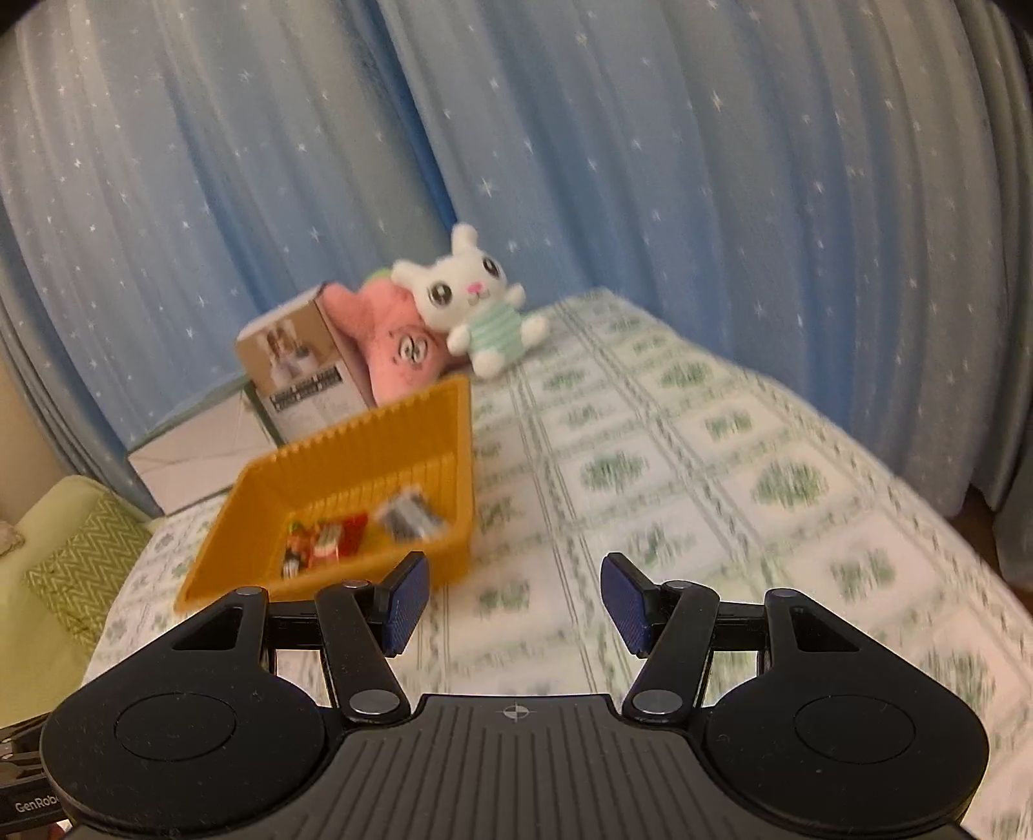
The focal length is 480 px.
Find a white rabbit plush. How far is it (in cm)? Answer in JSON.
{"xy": [460, 296], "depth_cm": 54.7}
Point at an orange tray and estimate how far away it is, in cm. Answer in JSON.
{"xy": [418, 441], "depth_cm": 45.9}
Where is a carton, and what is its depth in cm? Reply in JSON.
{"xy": [310, 375], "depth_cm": 59.2}
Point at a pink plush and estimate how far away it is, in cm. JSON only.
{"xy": [407, 357], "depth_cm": 59.3}
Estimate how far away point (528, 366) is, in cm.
58.5
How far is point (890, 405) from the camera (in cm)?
87.2
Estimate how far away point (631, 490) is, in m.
0.346
